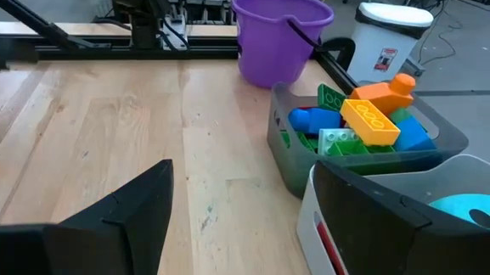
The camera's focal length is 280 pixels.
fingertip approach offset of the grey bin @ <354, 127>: 0.188 m
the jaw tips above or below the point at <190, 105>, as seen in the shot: Below
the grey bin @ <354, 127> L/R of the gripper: Right
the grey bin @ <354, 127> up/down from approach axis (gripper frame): Down: 0.054 m
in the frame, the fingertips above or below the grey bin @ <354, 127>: Below
